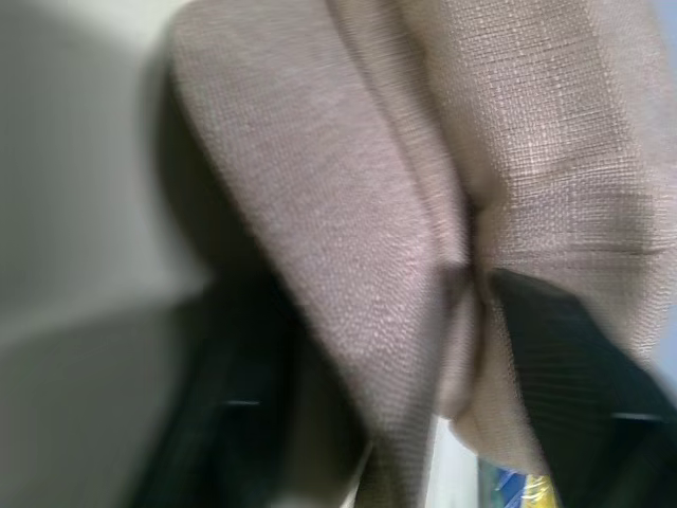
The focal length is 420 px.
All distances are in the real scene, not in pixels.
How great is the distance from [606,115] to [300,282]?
0.260 ft

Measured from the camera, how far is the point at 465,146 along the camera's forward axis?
9.9 centimetres

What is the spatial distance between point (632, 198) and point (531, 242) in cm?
2.3

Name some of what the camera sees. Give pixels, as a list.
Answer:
- brim fabric (360, 211)

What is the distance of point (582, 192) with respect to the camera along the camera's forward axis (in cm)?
9.7

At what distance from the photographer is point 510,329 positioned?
8.1cm

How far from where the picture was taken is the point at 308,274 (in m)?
0.067

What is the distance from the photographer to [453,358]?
113mm

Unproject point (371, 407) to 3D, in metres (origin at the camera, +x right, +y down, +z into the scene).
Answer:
(0.006, 0.026, 0.069)

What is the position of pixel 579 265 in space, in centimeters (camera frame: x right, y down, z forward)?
(6.2, 0.3, 10.4)

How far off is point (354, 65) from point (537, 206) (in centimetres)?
5.4

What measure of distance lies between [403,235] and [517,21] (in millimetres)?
51

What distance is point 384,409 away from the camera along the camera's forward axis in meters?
0.070

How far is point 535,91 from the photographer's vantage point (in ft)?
0.297

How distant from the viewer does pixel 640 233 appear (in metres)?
0.096
